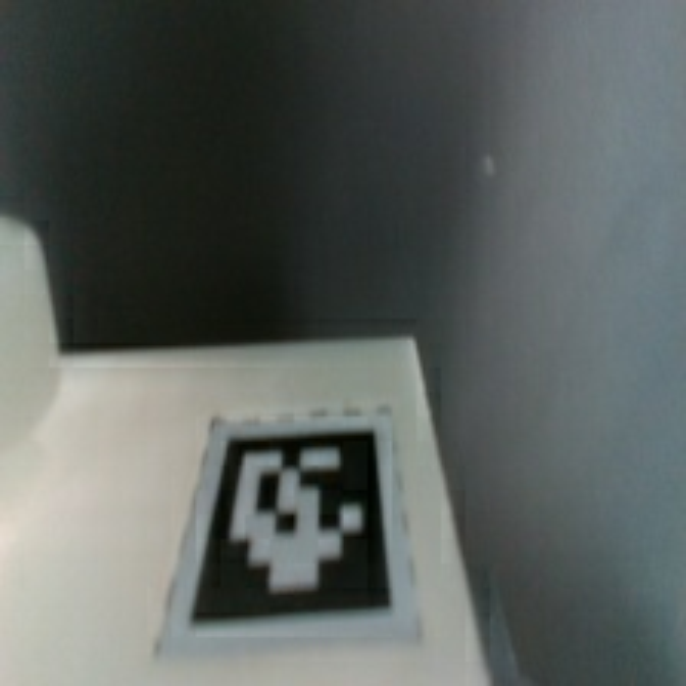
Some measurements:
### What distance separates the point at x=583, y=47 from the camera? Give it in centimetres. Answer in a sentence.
I'd estimate 10.8 centimeters.

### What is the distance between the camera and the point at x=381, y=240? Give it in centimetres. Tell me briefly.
Around 11.4 centimeters.

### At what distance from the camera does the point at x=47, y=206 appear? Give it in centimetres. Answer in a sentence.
It's 10.5 centimeters away.

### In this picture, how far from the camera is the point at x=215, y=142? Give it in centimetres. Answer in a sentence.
That's 10.5 centimeters.

